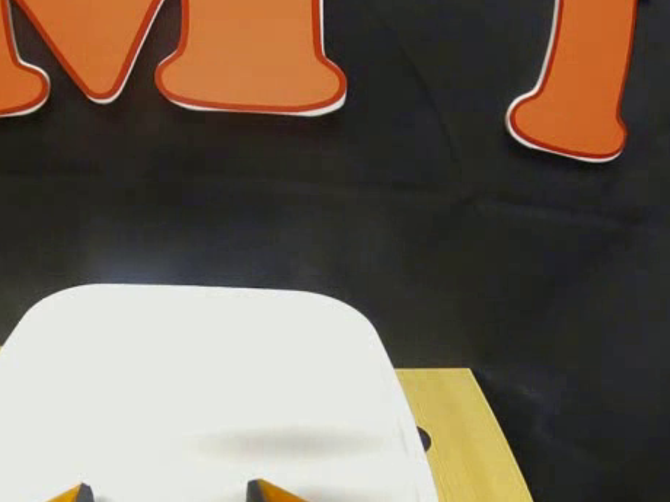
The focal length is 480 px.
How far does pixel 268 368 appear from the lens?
9.17 inches

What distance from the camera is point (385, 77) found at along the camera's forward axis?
0.35 meters

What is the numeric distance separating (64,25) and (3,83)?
0.08 m

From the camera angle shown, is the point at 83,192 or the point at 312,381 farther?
the point at 83,192

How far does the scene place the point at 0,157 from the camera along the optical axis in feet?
1.05

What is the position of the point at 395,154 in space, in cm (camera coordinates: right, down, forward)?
(5.7, -9.3, 39.9)

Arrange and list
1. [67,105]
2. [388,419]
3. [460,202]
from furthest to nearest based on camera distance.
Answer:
[460,202] → [67,105] → [388,419]

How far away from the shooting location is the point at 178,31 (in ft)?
0.95

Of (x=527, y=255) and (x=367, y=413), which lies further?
(x=527, y=255)

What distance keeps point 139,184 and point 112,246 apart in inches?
3.27

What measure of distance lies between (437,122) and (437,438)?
371mm

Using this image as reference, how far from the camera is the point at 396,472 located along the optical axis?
179 millimetres

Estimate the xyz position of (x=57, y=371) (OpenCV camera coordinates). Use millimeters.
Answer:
(-136, 69, 194)

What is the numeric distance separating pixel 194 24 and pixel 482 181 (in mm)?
290

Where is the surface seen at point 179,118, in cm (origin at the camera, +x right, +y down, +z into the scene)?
(-11.3, -12.0, 33.7)

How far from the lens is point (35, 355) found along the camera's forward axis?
19.5 centimetres

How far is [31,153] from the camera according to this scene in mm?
326

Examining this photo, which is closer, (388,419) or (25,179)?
(388,419)

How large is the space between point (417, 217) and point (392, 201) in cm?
3.4

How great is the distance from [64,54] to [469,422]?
59.6 cm

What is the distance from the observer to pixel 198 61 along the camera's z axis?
30.6 centimetres

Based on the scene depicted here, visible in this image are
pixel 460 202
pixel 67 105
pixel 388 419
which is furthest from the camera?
pixel 460 202

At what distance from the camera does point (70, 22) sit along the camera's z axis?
261 mm
